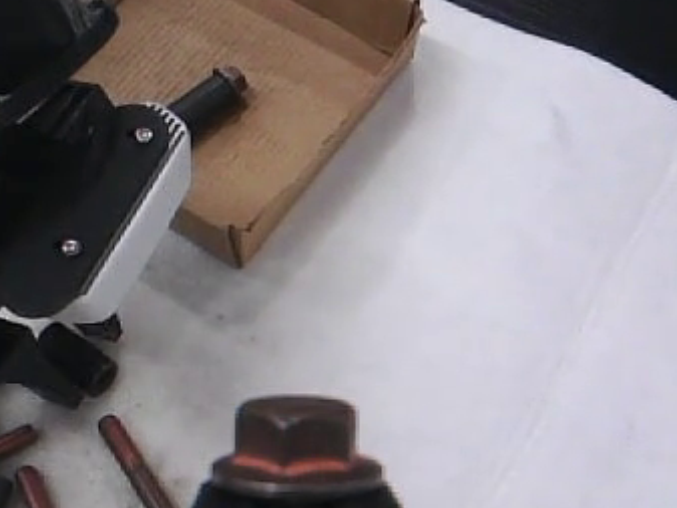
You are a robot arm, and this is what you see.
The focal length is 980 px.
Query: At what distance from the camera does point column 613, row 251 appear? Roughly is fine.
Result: 46 centimetres.
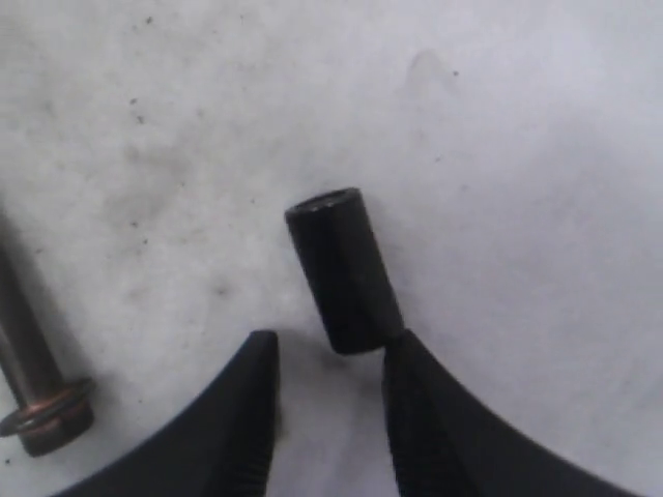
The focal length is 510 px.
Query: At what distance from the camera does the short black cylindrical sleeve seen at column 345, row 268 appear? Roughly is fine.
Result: 11 centimetres.
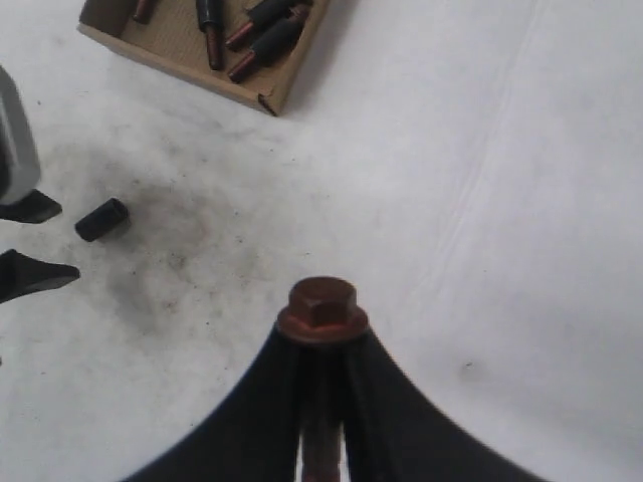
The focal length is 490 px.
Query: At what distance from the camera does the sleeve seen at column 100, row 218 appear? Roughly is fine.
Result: 36 centimetres.
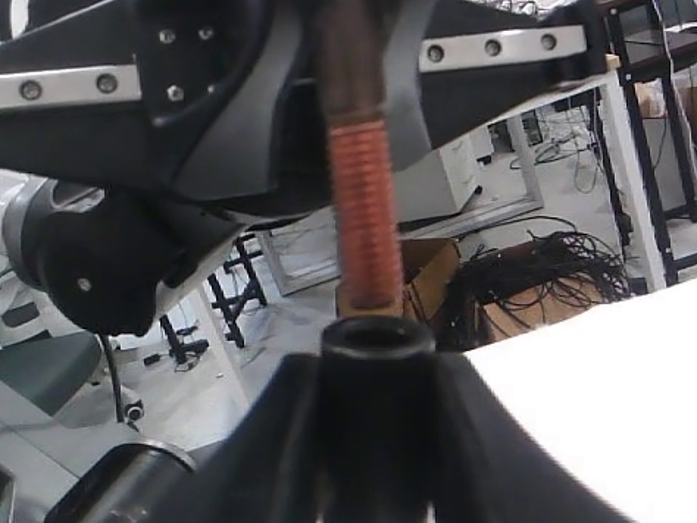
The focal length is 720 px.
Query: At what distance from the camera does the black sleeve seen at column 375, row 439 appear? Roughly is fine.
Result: 11 centimetres.
